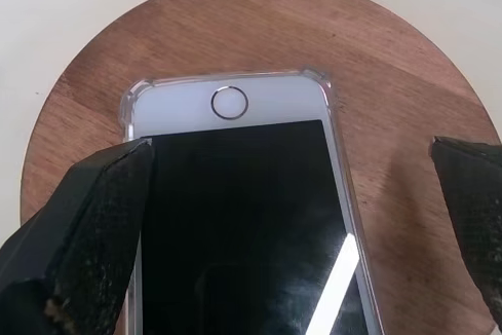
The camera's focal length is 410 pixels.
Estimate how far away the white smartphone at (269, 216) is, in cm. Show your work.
Real size ≈ 5.3 cm
Opposite edges: (144, 219), (357, 214)
Apparent size = √((357 - 144)² + (219 - 214)²) = 213 px
Distance from the camera = focal length × real size / apparent size = 410 × 5.3 / 213 = 10.2 cm
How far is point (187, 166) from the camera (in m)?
0.105
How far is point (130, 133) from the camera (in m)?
0.109
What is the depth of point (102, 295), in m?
0.068
